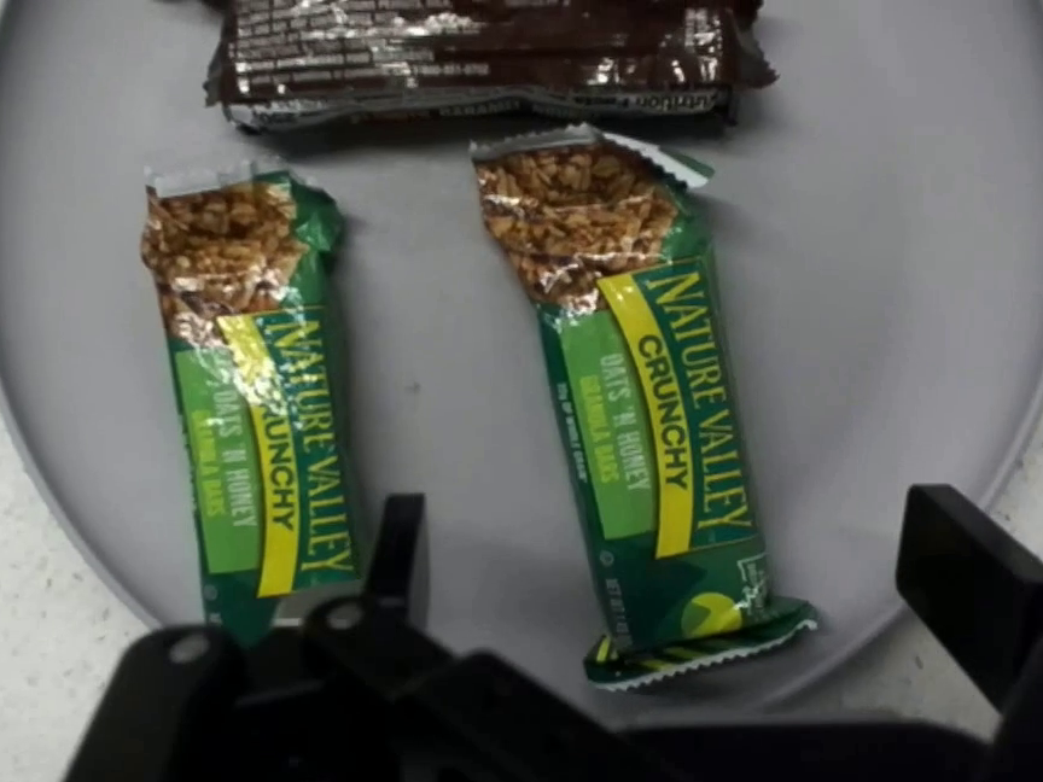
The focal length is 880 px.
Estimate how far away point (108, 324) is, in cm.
23.0
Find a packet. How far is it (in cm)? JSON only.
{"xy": [590, 215], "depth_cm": 20.3}
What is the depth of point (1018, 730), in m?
0.08
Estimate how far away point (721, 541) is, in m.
0.20
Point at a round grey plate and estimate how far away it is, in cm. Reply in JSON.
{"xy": [896, 191], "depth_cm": 21.3}
